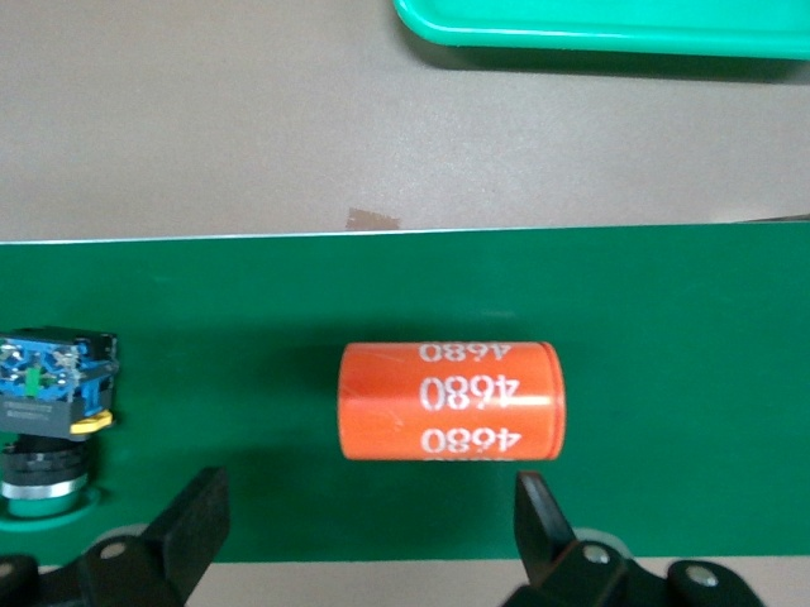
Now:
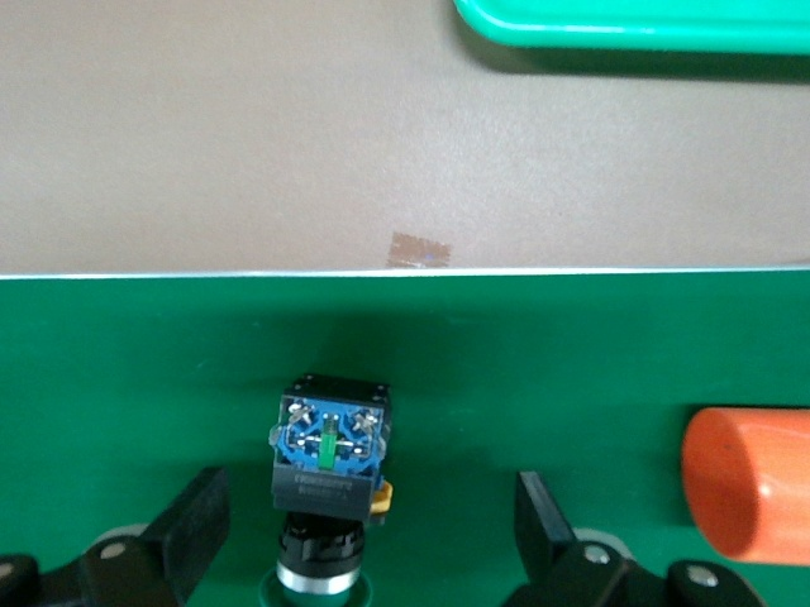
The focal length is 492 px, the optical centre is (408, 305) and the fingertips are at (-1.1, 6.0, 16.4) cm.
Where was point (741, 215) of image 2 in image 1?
[645, 190]
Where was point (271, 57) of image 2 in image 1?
[238, 54]
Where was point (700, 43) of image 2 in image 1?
[600, 44]
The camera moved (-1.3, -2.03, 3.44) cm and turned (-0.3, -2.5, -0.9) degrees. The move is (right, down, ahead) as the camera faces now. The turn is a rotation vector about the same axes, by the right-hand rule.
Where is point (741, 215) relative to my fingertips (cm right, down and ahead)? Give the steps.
Match in image 1: (645, 190)
Lens distortion: small
With the camera's turn undone = (645, 190) rotated by (0.3, 2.5, 0.9) degrees = (674, 189)
Parallax in x = 674 - 741 = -67 px
Pixels from centre = 674 - 408 = 266 px
Depth = (focal length * move right - pixels from centre * move ahead) / parallax = (492 * (-1.3) - 266 * 3.44) / (-67) = (-639.6 - 915.04) / (-67) = -1554.64 / (-67) = 23.2 cm
Right of the camera ~ 15.9 cm
Down from the camera ~ -4.3 cm
Offset = (right, down, depth) - fingertips = (15.9, -4.3, 23.2) - (-1.1, 6.0, 16.4) = (17.0, -10.3, 6.8) cm
If I closed now, would that point be between the fingertips? no
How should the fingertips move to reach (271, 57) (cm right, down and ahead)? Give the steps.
Match in image 1: (238, 54)
Lens distortion: small
With the camera's turn undone = (238, 54) rotated by (0.3, 2.5, 0.9) degrees = (265, 52)
Parallax in x = 265 - 271 = -6 px, too small to triangulate
Depth ~ 23.3 cm
Right of the camera ~ -6.6 cm
Down from the camera ~ -11.9 cm
Offset = (right, down, depth) - fingertips = (-6.6, -11.9, 23.3) - (-1.1, 6.0, 16.4) = (-5.5, -17.9, 6.9) cm
If I closed now, would that point be between the fingertips? no
